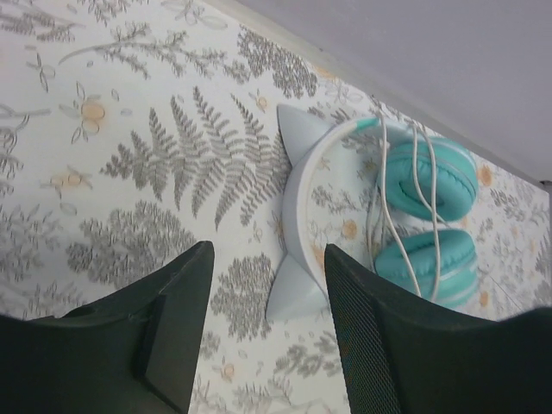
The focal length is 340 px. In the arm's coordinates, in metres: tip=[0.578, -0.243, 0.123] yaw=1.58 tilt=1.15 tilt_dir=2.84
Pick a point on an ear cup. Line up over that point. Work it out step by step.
Ear cup: at (459, 256)
Where the gripper would land: (186, 257)
Gap right in the picture ~ 0.193 m
Gap up in the picture ~ 0.003 m
Picture right, in the arm's axes = (cos(yaw), sin(yaw)) = (cos(1.58), sin(1.58)) = (-0.009, 1.000)
Picture up, in the arm's axes = (-sin(yaw), cos(yaw)) = (-1.000, -0.009)
Move = gap right * picture right + gap up * picture up = 0.193 * (-0.009, 1.000) + 0.003 * (-1.000, -0.009) = (-0.005, 0.193) m
Goal = tip + move = (0.578, -0.243) + (-0.005, 0.193) = (0.573, -0.050) m
Distance to move = sqrt((-0.005)**2 + 0.193**2) = 0.193 m
Lined up to begin with (within 0.02 m)? 0.193 >= 0.02, so no
